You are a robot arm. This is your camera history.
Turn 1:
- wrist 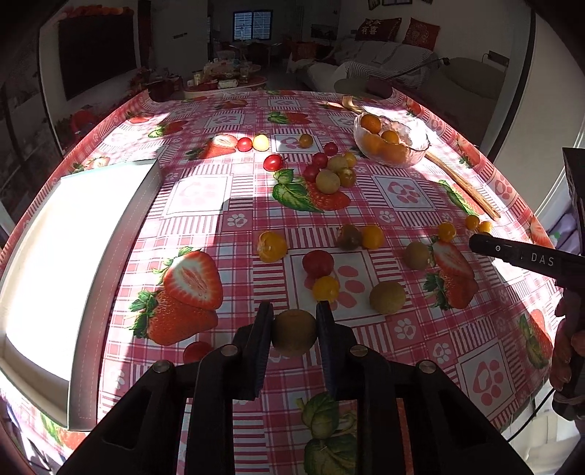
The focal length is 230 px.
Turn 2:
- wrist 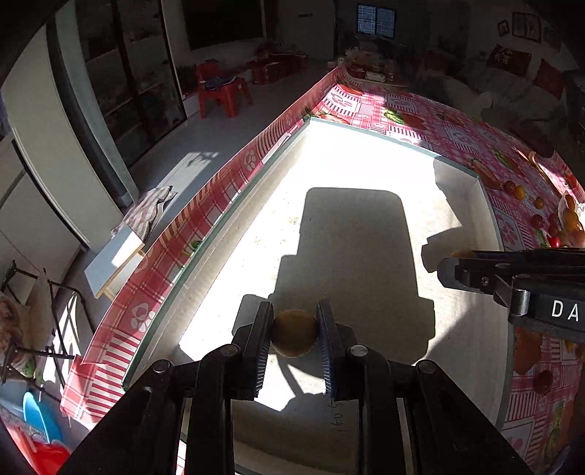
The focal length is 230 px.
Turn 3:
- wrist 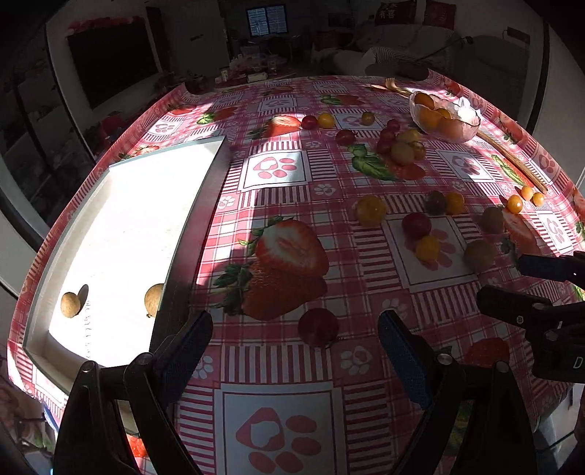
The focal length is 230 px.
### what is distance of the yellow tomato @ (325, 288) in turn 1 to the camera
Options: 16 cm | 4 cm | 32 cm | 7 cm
16 cm

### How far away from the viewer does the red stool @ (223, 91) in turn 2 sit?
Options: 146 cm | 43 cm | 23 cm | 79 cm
146 cm

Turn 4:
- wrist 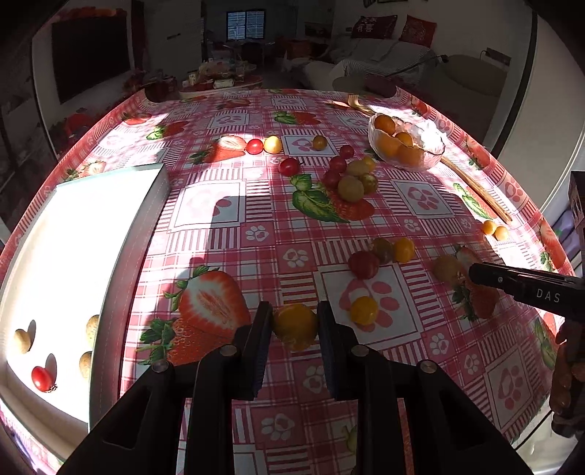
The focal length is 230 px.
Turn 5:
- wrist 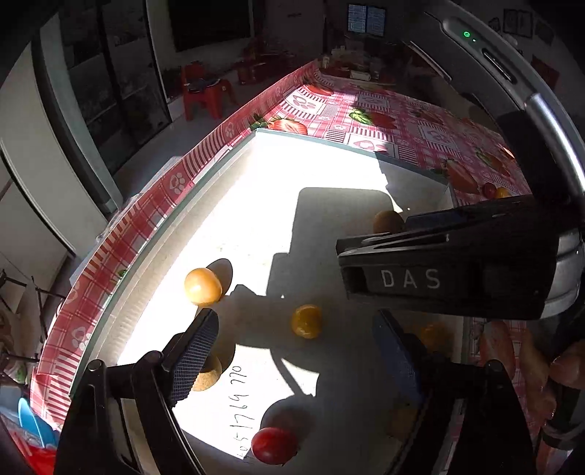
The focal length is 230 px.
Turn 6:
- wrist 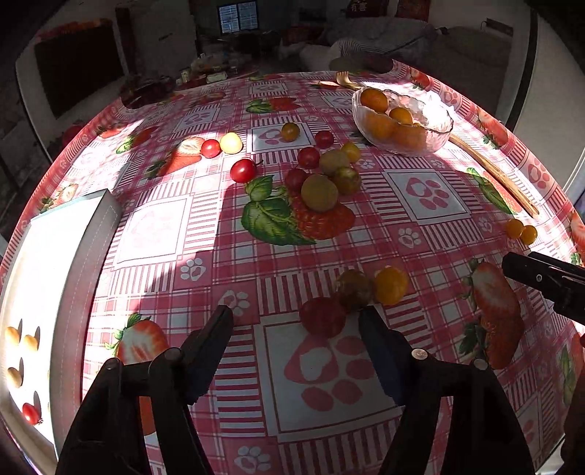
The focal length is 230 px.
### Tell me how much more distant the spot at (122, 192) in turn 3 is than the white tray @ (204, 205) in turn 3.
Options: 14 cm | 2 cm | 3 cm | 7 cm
7 cm

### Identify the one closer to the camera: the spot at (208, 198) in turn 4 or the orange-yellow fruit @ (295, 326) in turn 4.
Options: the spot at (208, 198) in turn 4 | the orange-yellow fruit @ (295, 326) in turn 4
the orange-yellow fruit @ (295, 326) in turn 4

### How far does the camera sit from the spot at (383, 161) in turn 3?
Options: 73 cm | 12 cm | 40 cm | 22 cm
22 cm

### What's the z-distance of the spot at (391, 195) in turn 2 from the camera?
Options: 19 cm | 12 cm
19 cm

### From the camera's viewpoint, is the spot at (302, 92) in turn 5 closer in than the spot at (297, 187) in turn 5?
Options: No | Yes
No

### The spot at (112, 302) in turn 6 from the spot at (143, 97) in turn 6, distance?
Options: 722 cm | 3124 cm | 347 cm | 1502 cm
347 cm

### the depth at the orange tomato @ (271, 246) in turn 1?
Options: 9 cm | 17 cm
17 cm

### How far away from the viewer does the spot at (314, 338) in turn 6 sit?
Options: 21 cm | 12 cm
12 cm

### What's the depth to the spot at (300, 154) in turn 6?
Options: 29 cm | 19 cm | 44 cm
19 cm

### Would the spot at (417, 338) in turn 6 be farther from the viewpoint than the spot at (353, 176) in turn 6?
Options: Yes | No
No

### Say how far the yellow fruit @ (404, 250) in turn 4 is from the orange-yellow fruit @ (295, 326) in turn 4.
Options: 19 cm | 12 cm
12 cm

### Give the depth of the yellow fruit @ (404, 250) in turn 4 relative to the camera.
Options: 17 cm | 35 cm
17 cm

